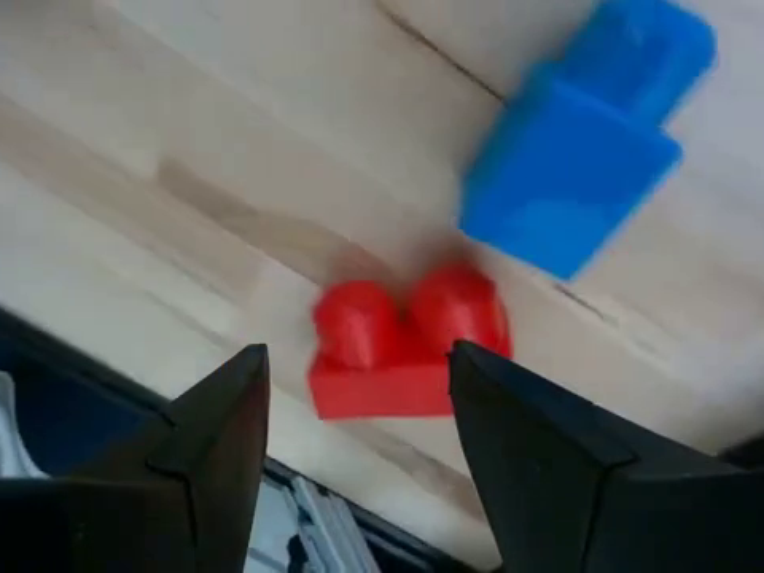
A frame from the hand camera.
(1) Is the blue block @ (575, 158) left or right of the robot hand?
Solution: right
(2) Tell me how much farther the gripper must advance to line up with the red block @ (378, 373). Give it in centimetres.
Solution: 4.2 centimetres
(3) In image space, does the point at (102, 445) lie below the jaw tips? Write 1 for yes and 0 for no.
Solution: 1
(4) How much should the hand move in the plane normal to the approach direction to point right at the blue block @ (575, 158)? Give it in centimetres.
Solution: right: 4.3 centimetres; up: 4.2 centimetres
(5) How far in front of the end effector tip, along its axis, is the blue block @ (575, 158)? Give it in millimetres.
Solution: 15 millimetres
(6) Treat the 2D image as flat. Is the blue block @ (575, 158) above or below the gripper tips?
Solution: above
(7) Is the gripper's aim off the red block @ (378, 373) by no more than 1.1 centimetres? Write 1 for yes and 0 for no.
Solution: 0
